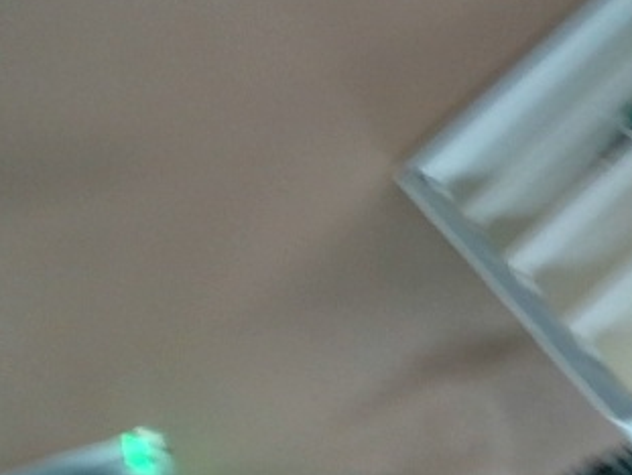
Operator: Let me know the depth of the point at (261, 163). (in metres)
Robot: Around 0.556 m
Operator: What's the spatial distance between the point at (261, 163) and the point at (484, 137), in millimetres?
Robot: Around 163 mm
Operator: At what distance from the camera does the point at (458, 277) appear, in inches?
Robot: Around 26.2 in
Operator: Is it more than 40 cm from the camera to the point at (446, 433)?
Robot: Yes
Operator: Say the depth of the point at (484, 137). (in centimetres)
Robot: Around 56.8 cm
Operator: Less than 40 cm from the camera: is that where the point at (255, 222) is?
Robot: No
